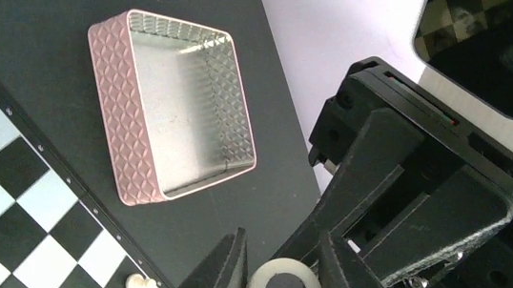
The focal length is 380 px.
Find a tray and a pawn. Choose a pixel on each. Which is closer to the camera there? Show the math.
Tray: pixel (176, 119), depth ≈ 41.8 cm
Pawn: pixel (138, 284), depth ≈ 30.8 cm
Comparison: 30.8 < 41.8
Closer: pawn
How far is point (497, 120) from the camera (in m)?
0.13
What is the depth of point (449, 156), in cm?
12.0
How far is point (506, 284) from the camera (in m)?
0.13
